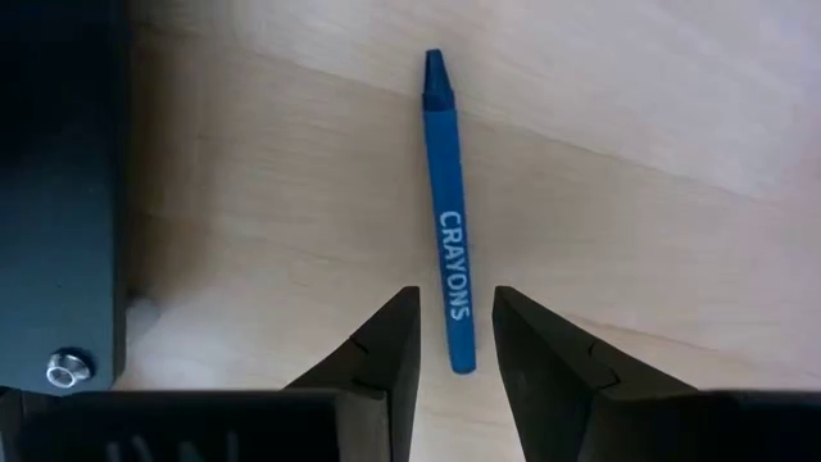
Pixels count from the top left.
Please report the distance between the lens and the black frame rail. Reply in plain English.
The black frame rail is at a depth of 8.3 cm.
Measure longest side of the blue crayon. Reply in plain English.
At full length, the blue crayon measures close to 8.8 cm.
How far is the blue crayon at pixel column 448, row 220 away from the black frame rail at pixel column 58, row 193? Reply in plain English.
Between the blue crayon and the black frame rail, the distance is 8.3 cm.
